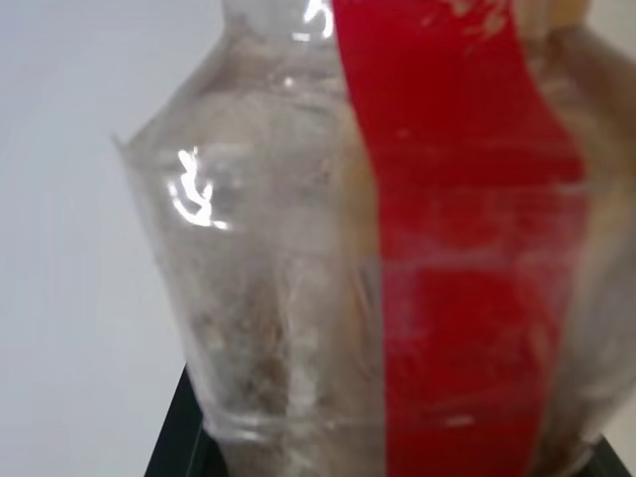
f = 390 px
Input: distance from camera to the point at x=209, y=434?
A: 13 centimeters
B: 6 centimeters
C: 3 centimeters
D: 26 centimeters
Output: B
